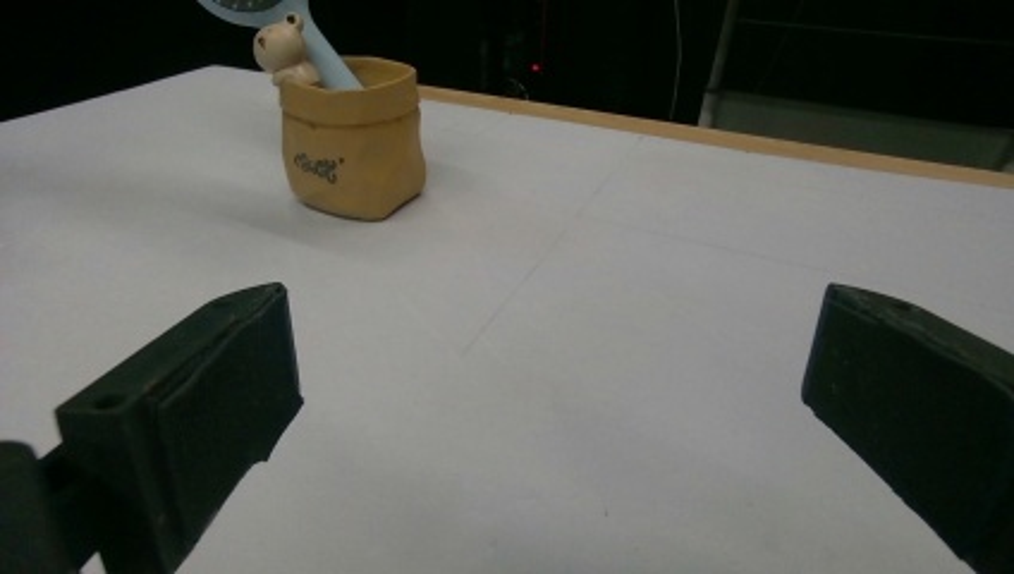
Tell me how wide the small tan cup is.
3.1 inches
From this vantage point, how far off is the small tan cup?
10.8 inches
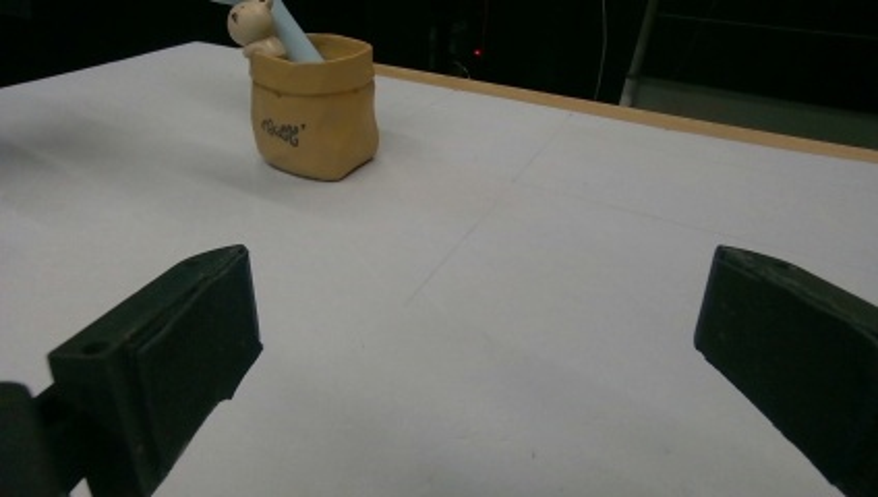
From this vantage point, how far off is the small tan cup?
10.4 inches
